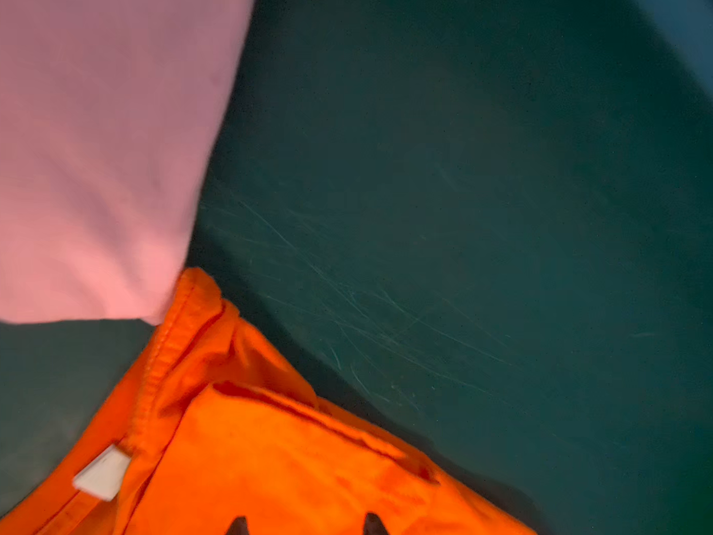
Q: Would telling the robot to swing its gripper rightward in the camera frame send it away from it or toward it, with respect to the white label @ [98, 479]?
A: Away from it
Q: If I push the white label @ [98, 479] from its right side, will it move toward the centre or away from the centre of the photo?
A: Away from the centre
